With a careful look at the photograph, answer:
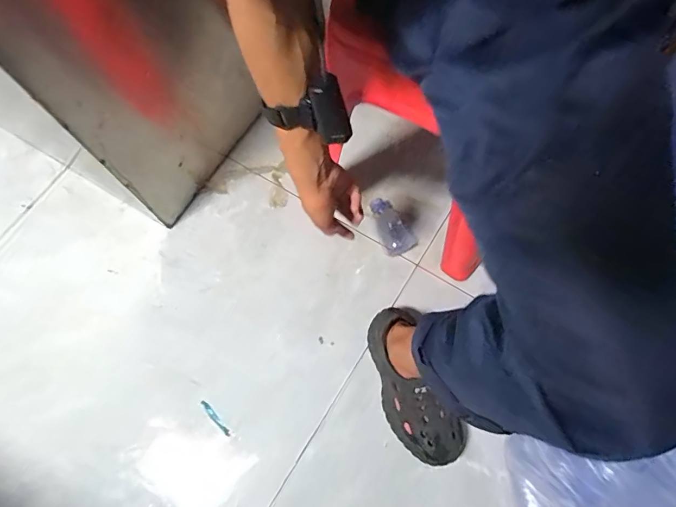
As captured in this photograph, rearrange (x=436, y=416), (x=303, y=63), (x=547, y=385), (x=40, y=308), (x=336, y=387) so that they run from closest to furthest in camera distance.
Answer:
1. (x=547, y=385)
2. (x=303, y=63)
3. (x=436, y=416)
4. (x=336, y=387)
5. (x=40, y=308)

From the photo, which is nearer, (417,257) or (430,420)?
(430,420)

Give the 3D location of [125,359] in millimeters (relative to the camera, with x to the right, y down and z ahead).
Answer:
(-409, 203, 802)

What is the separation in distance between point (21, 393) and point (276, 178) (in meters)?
0.654

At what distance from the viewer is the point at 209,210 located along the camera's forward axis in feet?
2.997

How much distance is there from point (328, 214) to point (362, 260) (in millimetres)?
292

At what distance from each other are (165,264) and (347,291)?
386mm

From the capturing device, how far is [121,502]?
0.711 metres

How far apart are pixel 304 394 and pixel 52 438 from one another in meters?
0.465

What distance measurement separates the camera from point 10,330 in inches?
33.05

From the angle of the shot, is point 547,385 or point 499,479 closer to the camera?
point 547,385

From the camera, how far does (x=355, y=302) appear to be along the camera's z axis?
0.830 meters

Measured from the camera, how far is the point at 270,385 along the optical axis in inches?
30.98

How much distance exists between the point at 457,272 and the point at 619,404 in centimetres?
54.7

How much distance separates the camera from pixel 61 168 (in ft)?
3.144

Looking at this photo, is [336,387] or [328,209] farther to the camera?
[336,387]

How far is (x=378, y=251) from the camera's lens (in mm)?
863

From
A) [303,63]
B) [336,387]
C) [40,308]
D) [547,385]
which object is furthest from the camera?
[40,308]

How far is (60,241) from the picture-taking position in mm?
908

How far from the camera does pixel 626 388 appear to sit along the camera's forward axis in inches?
11.15

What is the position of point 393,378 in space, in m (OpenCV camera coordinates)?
(0.095, 0.214, 0.718)

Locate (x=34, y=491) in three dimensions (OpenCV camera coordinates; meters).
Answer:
(-0.534, 0.419, 0.733)

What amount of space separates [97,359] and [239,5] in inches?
28.07
